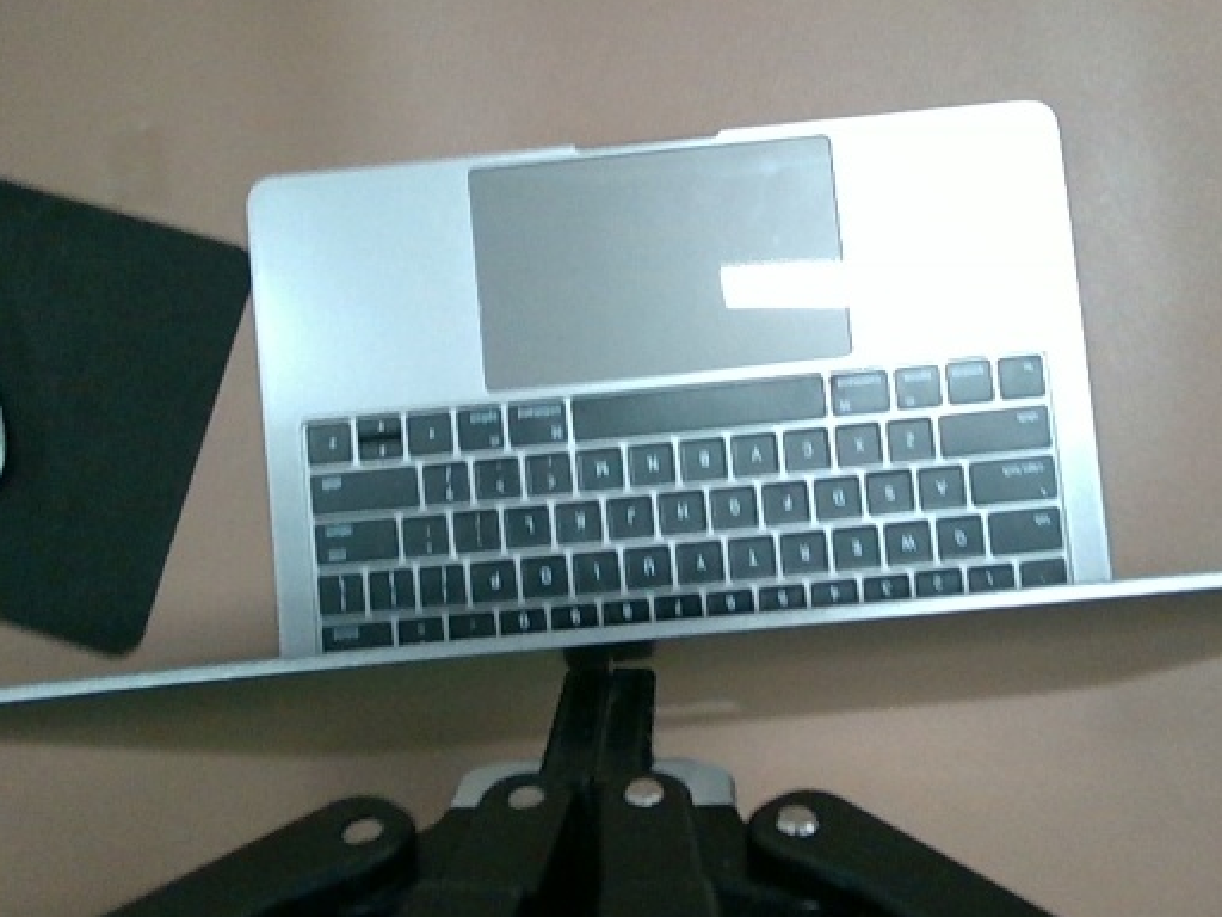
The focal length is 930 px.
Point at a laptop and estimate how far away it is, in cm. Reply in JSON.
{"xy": [733, 378], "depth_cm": 33.8}
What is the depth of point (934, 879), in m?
0.098
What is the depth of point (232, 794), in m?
0.341
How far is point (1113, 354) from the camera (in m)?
0.340
